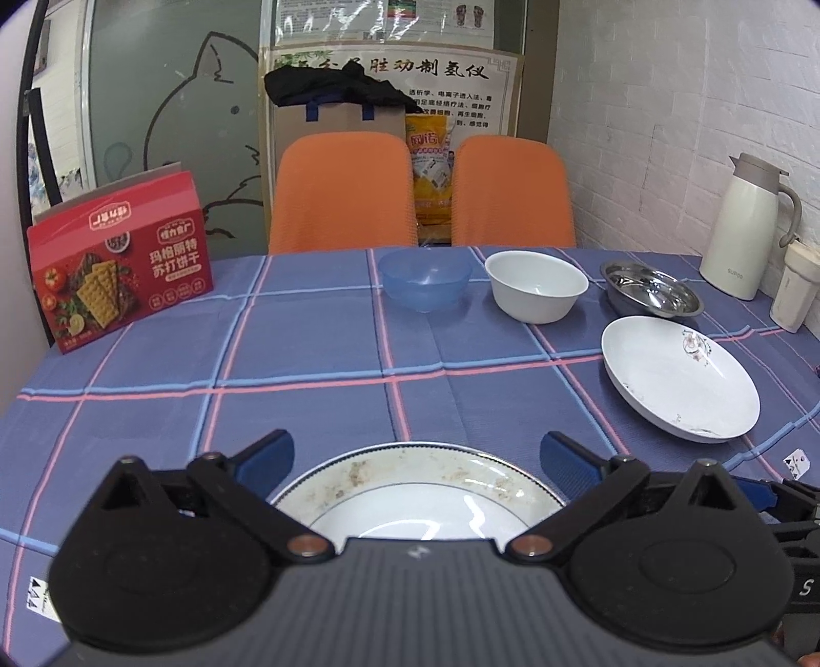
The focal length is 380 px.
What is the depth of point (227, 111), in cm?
107.6
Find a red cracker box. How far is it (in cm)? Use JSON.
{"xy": [118, 253], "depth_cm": 30.8}
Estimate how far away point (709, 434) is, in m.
0.22
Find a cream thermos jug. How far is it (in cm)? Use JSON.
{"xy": [736, 258], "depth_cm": 48.0}
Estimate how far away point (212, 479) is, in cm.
7.8
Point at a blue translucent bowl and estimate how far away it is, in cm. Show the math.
Position in the image: (425, 286)
Endpoints: (382, 280), (468, 280)
Span in the image = 468 - 382 = 86 px
Real span: about 8.6 cm
Depth = focal length * real span / span in the image = 380 * 8.6 / 86 = 38.0 cm
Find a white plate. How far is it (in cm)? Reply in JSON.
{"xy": [400, 489], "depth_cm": 20.5}
